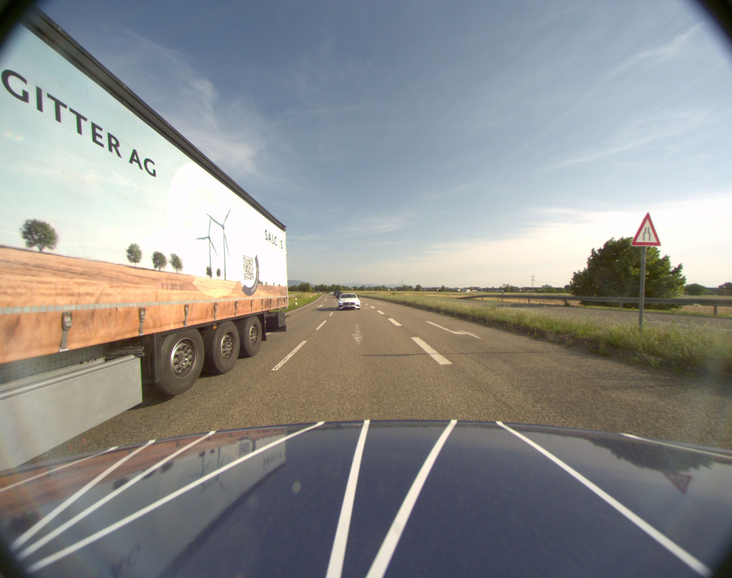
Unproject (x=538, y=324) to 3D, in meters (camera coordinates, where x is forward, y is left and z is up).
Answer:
(8.80, -5.84, -1.12)

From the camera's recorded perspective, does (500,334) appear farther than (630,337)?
Yes

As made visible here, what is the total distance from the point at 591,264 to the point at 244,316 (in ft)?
89.2

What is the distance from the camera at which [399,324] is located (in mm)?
12282

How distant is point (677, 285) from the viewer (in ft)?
57.3

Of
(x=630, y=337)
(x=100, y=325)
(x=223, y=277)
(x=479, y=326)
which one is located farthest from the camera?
(x=479, y=326)

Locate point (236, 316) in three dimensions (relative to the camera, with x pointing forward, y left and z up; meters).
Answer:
(5.46, 2.78, -0.53)

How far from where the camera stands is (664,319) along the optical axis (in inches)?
437

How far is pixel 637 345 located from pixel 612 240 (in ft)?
67.8

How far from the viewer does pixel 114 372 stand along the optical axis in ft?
10.3

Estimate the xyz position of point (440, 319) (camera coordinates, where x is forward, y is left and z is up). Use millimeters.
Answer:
(13992, -3966, -1475)

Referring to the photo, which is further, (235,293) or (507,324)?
(507,324)

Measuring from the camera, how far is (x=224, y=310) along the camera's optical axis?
4890 millimetres

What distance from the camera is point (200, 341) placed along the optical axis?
466cm

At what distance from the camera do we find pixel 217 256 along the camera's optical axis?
15.9ft

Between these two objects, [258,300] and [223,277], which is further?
[258,300]

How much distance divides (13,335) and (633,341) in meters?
9.05

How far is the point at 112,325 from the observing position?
9.07ft

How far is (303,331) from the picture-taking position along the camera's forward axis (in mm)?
11231

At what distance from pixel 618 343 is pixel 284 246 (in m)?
9.57

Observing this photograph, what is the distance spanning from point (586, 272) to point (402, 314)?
16032 millimetres

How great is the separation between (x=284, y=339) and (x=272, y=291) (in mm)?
2412

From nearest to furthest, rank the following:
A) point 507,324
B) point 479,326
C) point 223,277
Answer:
point 223,277
point 507,324
point 479,326
